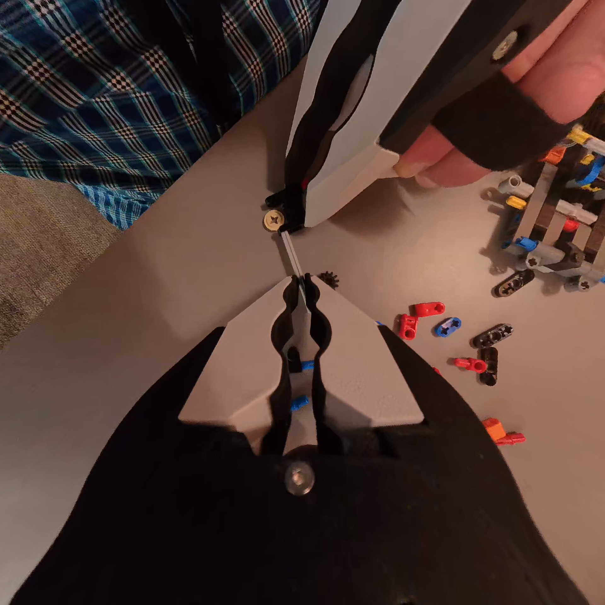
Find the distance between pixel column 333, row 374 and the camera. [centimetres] 7.6
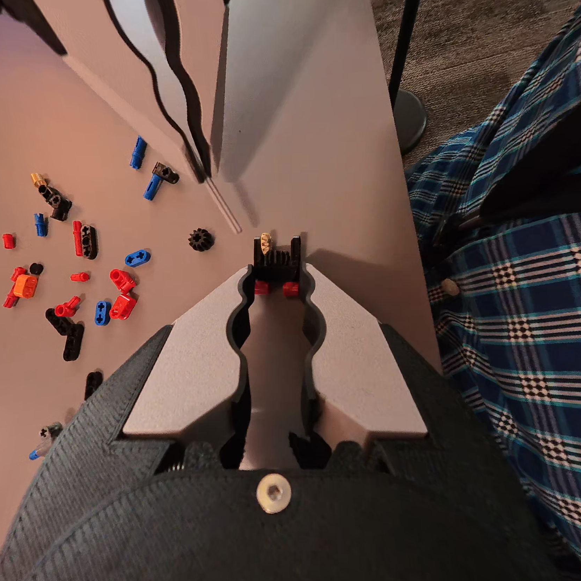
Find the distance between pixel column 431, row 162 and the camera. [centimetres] 28.7
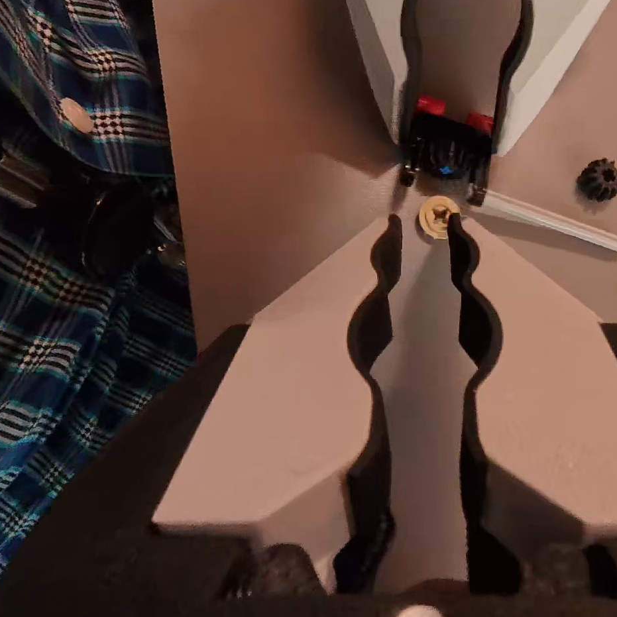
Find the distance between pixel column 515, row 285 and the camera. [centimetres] 9.8
